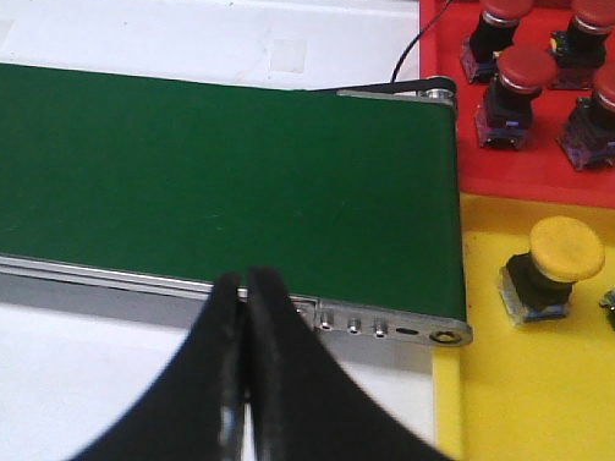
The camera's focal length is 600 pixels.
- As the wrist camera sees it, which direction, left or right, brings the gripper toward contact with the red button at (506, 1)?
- Right.
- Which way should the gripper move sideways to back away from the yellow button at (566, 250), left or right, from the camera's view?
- Left.
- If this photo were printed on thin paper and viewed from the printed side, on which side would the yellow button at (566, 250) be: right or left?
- Right.
